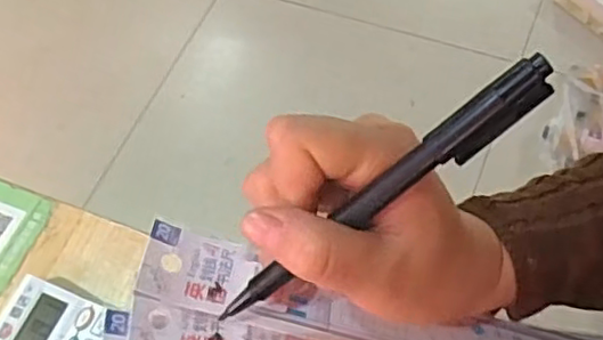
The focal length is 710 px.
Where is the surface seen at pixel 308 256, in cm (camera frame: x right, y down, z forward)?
(0.2, 2.8, 23.0)

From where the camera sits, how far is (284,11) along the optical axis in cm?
184.0

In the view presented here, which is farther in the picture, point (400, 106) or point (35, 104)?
point (35, 104)

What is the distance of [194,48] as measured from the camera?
1.844 meters

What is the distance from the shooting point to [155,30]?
1.887 meters

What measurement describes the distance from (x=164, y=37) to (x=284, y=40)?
0.316 meters

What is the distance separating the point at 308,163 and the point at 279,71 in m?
1.551

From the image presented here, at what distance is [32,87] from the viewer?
6.177 feet

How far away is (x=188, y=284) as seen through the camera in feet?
0.927

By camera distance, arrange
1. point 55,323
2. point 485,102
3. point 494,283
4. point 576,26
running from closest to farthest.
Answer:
point 485,102 < point 494,283 < point 55,323 < point 576,26

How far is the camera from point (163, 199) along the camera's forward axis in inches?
67.45

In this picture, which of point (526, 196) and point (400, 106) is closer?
point (526, 196)

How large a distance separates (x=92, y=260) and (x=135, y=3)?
4.558 ft

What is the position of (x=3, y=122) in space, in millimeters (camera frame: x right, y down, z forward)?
(-733, -118, 1839)

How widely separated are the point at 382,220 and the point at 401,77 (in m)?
1.497

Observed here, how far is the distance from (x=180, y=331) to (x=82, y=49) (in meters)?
1.767

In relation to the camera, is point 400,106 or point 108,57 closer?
point 400,106

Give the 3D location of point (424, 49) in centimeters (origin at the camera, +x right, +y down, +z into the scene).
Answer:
(30.1, -29.4, 172.1)

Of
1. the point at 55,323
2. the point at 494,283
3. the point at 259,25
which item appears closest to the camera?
the point at 494,283

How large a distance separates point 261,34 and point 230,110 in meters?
0.219

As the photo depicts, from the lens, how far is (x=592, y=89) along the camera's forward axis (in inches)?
58.53

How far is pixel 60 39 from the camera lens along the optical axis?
1952 mm

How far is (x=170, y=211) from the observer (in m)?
1.702
